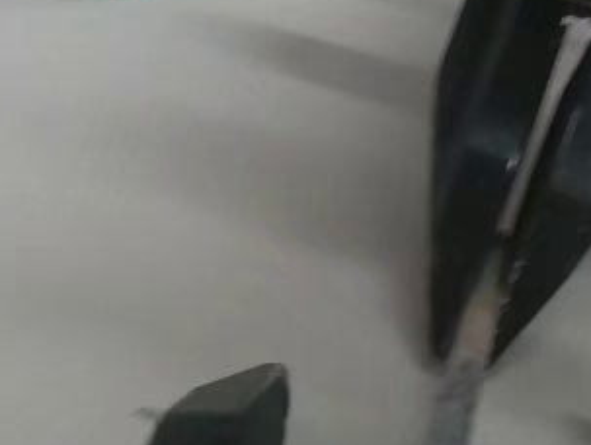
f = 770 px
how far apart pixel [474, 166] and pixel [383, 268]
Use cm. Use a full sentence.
The straight-line distance between pixel [474, 166] and pixel [383, 268] is 2.9cm.
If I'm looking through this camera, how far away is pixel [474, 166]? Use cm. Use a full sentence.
The range from the camera to pixel [474, 166] is 10.5cm.
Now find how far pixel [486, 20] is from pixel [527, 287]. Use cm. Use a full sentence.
A string stretched from pixel [527, 287] to pixel [486, 20] would measure 4.0cm.
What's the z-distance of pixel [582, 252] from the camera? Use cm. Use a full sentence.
Along the camera's viewing axis, pixel [582, 252] is 10.2cm out.
